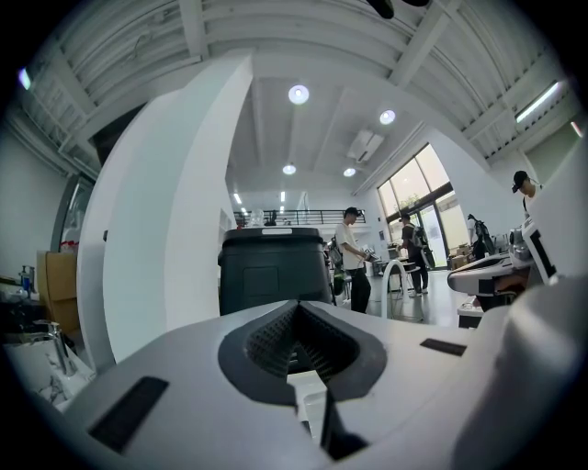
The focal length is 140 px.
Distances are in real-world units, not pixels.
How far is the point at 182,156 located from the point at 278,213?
6.25m

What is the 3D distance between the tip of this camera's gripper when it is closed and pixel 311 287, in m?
0.55

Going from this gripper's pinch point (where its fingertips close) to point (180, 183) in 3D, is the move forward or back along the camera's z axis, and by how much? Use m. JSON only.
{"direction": "forward", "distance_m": 0.108}

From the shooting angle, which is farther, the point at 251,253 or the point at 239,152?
the point at 239,152

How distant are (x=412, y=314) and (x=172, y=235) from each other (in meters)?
2.52

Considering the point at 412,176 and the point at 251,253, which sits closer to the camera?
the point at 251,253

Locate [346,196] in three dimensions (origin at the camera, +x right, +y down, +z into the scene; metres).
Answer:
(2.584, -1.830, 6.700)

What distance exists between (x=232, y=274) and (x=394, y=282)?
11.462 ft

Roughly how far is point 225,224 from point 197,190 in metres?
2.31

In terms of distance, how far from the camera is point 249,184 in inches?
231.33

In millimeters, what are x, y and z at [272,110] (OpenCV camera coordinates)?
(-769, -4014, 3645)

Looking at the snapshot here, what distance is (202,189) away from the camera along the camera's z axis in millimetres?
313

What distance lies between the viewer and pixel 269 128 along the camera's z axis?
167.50 inches

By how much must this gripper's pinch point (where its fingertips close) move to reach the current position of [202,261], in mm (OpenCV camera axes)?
(-241, 18, 196)

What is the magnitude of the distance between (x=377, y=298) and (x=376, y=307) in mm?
554

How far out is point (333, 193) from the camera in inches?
259.50

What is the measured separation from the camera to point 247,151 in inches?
199.47

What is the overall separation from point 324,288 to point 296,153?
597.0cm

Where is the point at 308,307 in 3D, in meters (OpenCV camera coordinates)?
(0.009, 0.055, 0.095)

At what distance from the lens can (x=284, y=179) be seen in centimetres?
611.6

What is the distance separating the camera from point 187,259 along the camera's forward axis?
0.799ft

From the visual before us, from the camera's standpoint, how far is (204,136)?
0.28 meters

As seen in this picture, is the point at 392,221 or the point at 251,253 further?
the point at 392,221

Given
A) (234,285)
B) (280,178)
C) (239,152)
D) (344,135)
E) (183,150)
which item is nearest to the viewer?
(183,150)

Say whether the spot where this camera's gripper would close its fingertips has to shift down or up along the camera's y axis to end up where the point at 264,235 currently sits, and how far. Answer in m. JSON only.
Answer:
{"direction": "up", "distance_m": 0.042}

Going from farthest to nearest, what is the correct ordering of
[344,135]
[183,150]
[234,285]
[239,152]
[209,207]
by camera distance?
[239,152] > [344,135] > [234,285] > [209,207] > [183,150]

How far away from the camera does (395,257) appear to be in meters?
2.61
